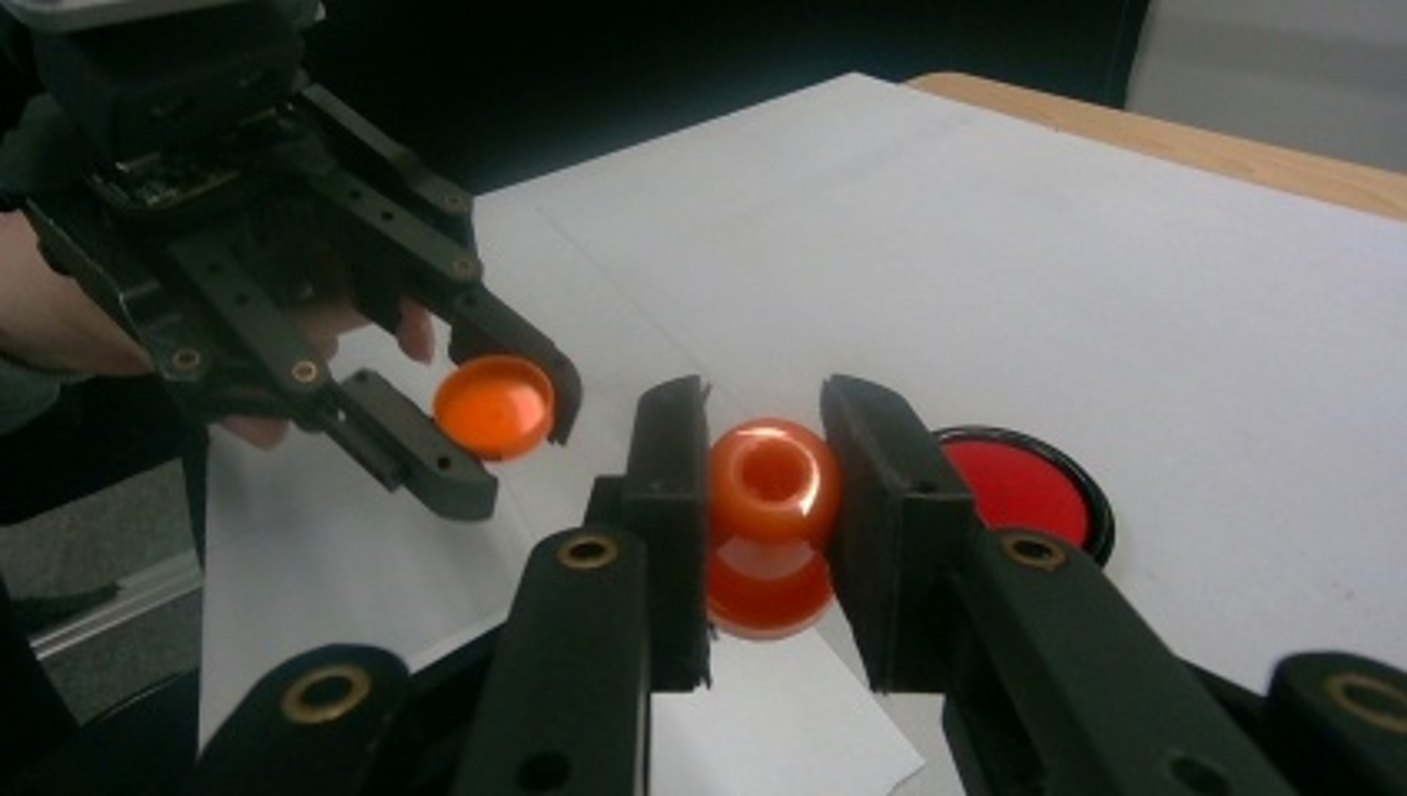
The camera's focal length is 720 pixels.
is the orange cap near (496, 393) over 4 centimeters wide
no
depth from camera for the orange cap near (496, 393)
16.4 centimeters
